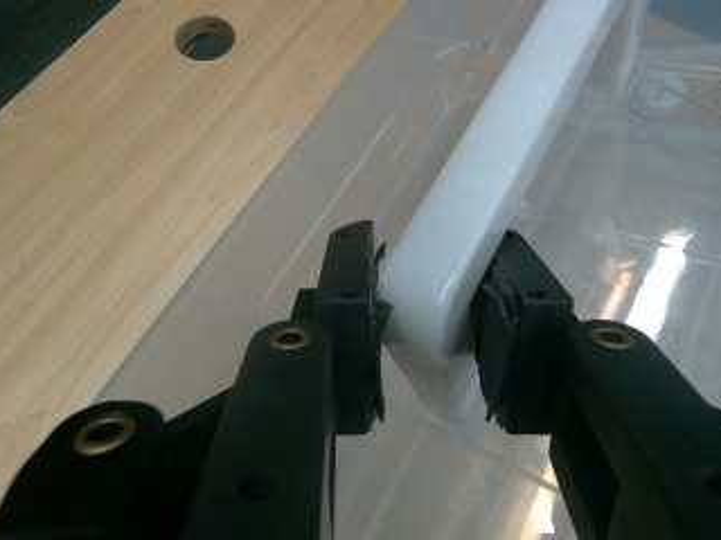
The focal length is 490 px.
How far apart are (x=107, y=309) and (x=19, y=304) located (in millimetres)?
57

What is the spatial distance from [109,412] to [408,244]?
58mm

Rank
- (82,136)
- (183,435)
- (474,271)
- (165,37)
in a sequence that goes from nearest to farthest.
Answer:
(183,435) < (474,271) < (82,136) < (165,37)

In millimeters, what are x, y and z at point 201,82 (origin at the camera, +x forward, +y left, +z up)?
(402, 128, 152)

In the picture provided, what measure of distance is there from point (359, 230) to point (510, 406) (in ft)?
0.162

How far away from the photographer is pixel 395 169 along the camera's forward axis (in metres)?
0.375

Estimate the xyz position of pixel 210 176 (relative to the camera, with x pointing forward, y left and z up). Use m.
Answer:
(0.370, 0.111, 0.070)

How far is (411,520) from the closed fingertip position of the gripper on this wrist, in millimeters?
228

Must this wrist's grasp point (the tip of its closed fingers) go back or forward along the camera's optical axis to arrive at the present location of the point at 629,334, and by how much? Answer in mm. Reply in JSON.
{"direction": "back", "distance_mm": 38}

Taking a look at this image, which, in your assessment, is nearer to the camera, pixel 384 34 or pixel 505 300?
pixel 505 300

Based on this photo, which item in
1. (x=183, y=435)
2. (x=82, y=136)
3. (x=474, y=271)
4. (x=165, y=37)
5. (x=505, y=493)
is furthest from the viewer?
(x=165, y=37)

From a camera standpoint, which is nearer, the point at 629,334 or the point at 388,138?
the point at 629,334

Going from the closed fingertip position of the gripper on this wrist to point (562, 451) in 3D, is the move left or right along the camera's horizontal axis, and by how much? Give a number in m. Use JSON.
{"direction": "right", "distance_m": 0.017}

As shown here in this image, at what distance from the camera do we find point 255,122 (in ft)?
1.274

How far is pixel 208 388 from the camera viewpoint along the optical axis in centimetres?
31.6

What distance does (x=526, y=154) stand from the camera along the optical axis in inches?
3.94

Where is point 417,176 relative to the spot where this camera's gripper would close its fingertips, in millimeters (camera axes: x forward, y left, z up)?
(260, -29, 79)

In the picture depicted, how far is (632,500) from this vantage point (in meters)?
0.054

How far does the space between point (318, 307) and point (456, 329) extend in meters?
0.029

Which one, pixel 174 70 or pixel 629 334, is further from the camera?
pixel 174 70

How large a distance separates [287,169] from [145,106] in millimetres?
127

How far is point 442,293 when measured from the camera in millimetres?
91

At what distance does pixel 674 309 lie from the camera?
1.098 feet

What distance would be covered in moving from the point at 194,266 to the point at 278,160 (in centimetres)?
10.1

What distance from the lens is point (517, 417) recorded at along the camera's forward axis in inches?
3.31

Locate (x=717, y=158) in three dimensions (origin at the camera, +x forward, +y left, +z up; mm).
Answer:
(379, -290, 91)

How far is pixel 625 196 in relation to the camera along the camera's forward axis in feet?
1.203
